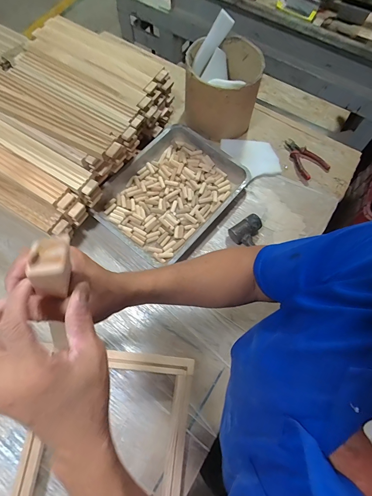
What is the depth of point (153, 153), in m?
0.819
